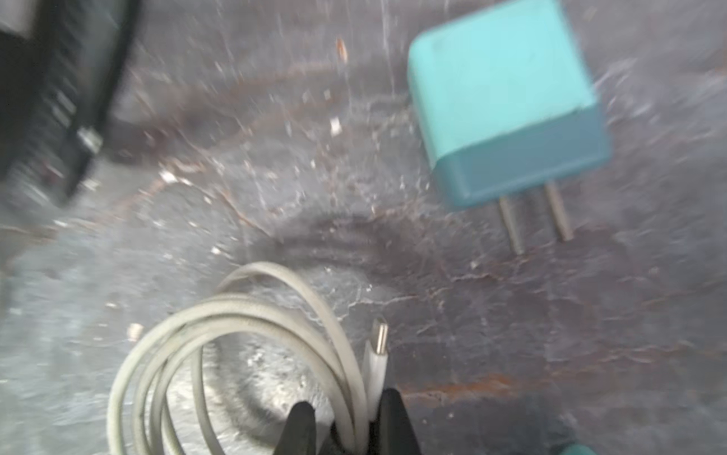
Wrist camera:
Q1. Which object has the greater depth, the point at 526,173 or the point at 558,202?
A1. The point at 558,202 is further.

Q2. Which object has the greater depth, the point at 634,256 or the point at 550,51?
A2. The point at 634,256 is further.

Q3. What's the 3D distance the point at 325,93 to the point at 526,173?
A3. About 70 mm.

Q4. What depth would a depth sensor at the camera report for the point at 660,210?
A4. 121 mm, roughly.

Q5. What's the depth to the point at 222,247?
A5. 133 mm from the camera.

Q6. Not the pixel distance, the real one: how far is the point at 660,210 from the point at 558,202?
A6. That's roughly 30 mm.

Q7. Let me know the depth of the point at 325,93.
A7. The camera is 131 mm from the point at 325,93.

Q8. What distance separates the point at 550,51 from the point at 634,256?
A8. Best guess: 65 mm.

